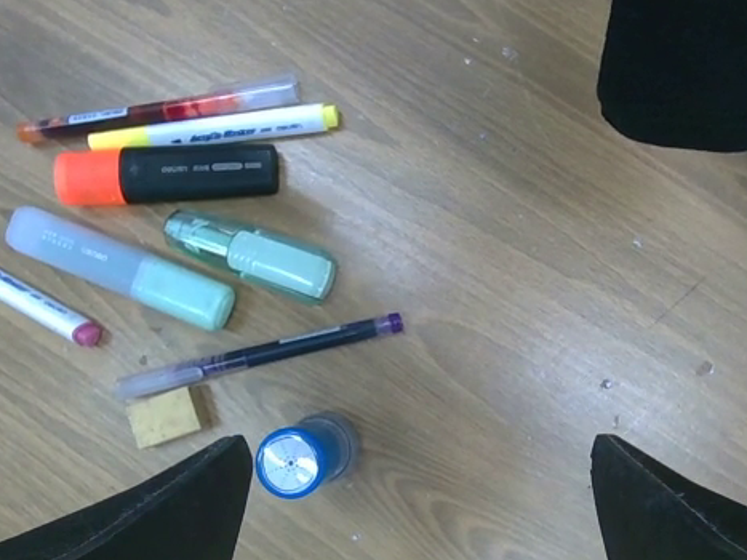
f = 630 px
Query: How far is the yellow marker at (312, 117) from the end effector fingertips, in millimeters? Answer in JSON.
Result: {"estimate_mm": 212}
